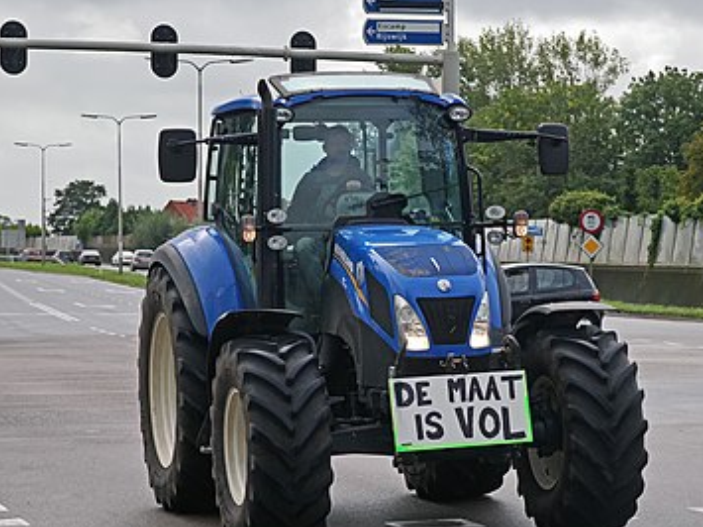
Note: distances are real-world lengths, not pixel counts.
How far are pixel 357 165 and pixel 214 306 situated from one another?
123cm

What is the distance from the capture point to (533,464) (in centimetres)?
1200

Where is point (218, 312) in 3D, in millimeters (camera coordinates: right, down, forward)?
(-783, 286, 12727)

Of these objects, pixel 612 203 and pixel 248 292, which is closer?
pixel 248 292

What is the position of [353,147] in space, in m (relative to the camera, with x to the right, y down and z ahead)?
(0.01, -0.67, 12.41)

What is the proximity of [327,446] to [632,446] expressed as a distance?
5.42ft

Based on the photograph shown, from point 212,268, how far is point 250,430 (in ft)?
7.46

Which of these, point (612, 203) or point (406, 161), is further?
point (612, 203)

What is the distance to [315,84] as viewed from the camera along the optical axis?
12.5 m

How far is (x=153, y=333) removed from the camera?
14.2 meters

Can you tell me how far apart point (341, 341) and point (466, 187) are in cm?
132

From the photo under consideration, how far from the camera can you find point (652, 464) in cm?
1572

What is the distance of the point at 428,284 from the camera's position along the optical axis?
1125 cm

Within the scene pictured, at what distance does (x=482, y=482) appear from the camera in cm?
1326

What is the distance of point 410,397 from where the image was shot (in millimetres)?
11030

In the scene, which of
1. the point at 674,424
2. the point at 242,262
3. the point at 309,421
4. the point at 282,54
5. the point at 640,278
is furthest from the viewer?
the point at 640,278

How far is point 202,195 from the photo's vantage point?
14.2 m

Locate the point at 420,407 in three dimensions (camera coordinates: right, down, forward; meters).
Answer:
(0.36, 0.74, 11.04)

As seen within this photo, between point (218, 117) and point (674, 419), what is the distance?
8.04 m

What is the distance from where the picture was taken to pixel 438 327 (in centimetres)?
1124

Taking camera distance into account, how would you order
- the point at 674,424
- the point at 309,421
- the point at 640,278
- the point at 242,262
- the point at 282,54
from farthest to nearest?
the point at 640,278 → the point at 282,54 → the point at 674,424 → the point at 242,262 → the point at 309,421

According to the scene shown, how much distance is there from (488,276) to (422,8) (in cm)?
2438

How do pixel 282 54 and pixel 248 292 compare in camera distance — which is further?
pixel 282 54
